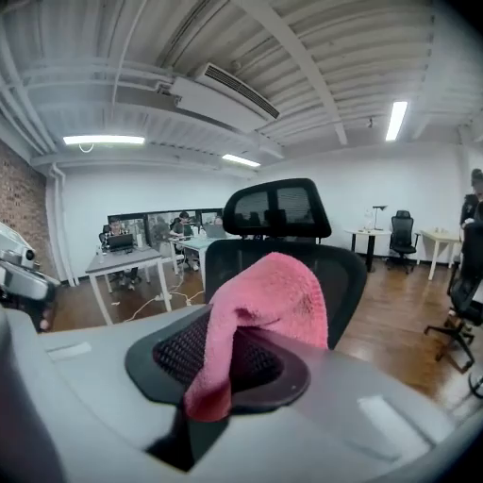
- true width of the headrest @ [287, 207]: 17 centimetres
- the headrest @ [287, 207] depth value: 38 centimetres
